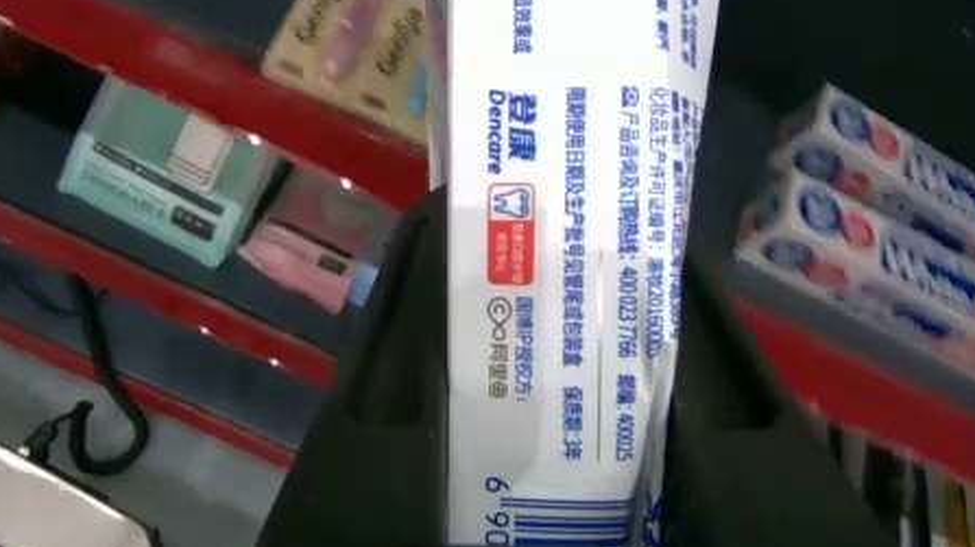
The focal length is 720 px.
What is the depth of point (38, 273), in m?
1.010
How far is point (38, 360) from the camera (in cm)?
105.7
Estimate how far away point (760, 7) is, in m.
0.479
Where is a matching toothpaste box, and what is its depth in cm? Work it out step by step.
Position in the image: (819, 240)
Endpoints: (918, 345), (962, 258)
Size in the image = √((962 − 918)² + (345 − 258)²) = 97 px
Physical size ≈ 5.1 cm
Depth = focal length × physical size ÷ size in the image = 720 × 5.1 ÷ 97 = 37.9 cm
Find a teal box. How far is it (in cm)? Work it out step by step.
Position in the image: (164, 171)
Endpoints: (79, 131), (252, 213)
Size in the image = √((252 − 79)² + (213 − 131)²) = 191 px
Physical size ≈ 18.0 cm
Depth = focal length × physical size ÷ size in the image = 720 × 18.0 ÷ 191 = 67.9 cm
